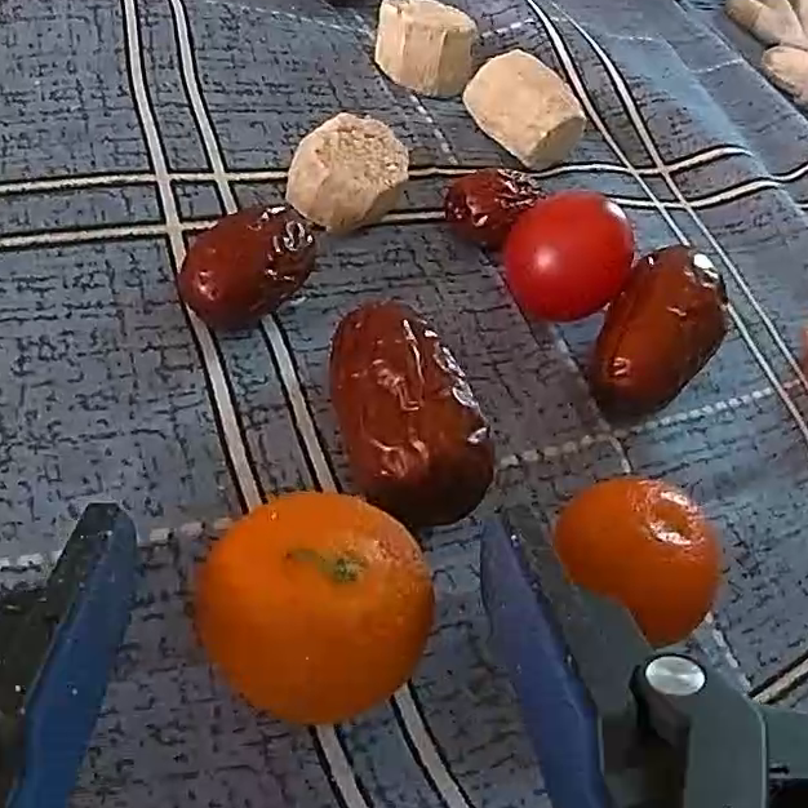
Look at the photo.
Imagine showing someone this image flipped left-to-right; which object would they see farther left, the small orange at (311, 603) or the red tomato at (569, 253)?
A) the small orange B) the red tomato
B)
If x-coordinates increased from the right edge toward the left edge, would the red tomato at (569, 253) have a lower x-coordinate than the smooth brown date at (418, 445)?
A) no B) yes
B)
